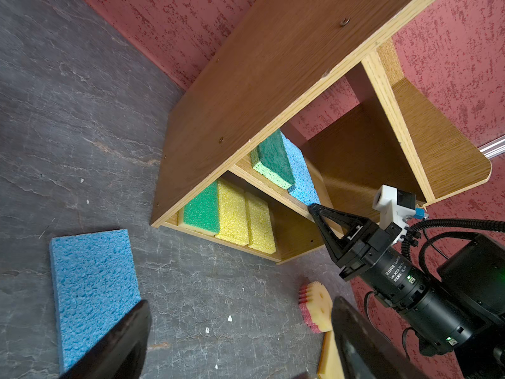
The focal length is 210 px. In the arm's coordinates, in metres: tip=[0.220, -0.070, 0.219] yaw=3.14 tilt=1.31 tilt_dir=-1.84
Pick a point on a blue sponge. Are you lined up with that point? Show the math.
Blue sponge: pixel (92, 289)
Where the gripper would land if lowered straight down: (81, 360)
Error right in the image: about -0.017 m (measured in the arm's xy plane; from this camera angle, the point appears right of the landing spot)
Error up in the image: about 0.056 m
Image right, in the arm's axes = (cos(yaw), sin(yaw)) = (cos(3.14), sin(3.14)) = (-1.000, 0.002)
Image up, in the arm's axes = (-sin(yaw), cos(yaw)) = (-0.002, -1.000)
Move = error right * image right + error up * image up = -0.017 * (-1.000, 0.002) + 0.056 * (-0.002, -1.000) = (0.017, -0.056) m
New position = tip + move = (0.220, -0.070) + (0.017, -0.056) = (0.237, -0.126) m
Length of the move = sqrt(0.017^2 + (-0.056)^2) = 0.059 m
Lined up (within 0.02 m)? 0.059 >= 0.02, so no
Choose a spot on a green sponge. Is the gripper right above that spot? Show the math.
Green sponge: pixel (203, 209)
Where the gripper would land if lowered straight down: (81, 360)
Error right in the image: about 0.089 m
Error up in the image: about 0.194 m
Image right, in the arm's axes = (cos(yaw), sin(yaw)) = (cos(3.14), sin(3.14)) = (-1.000, 0.002)
Image up, in the arm's axes = (-sin(yaw), cos(yaw)) = (-0.002, -1.000)
Move = error right * image right + error up * image up = 0.089 * (-1.000, 0.002) + 0.194 * (-0.002, -1.000) = (-0.089, -0.194) m
New position = tip + move = (0.220, -0.070) + (-0.089, -0.194) = (0.131, -0.264) m
Length of the move = sqrt((-0.089)^2 + (-0.194)^2) = 0.213 m
Lined up (within 0.02 m)? 0.213 >= 0.02, so no
